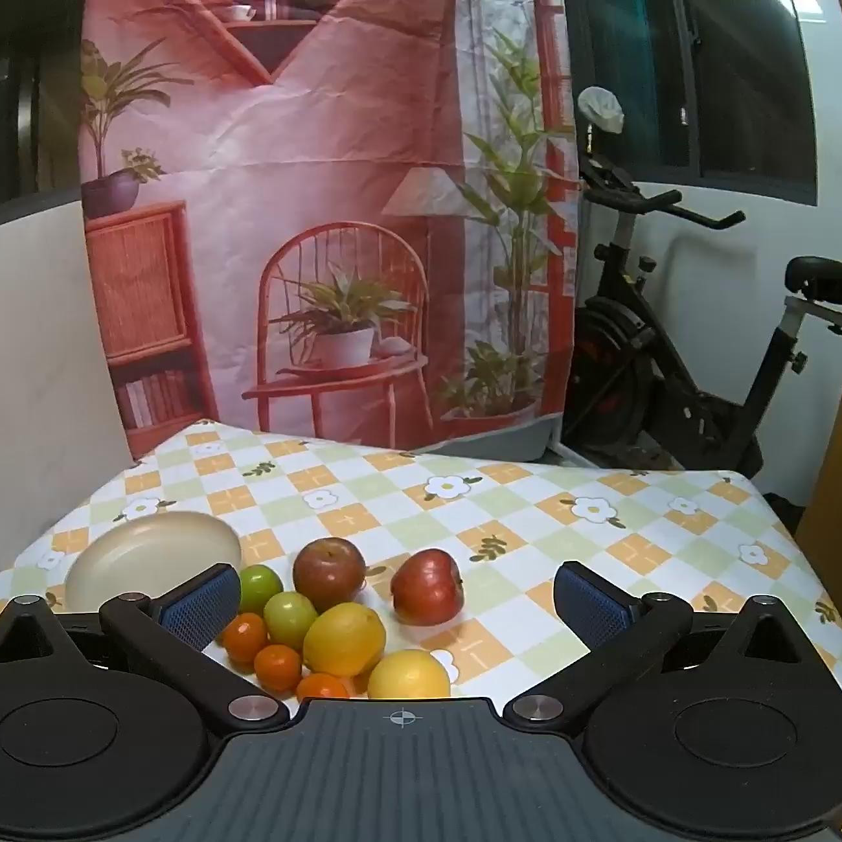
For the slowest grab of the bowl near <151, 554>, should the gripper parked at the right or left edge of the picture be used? right
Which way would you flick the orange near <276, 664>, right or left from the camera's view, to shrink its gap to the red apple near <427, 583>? right
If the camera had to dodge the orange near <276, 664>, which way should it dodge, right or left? right
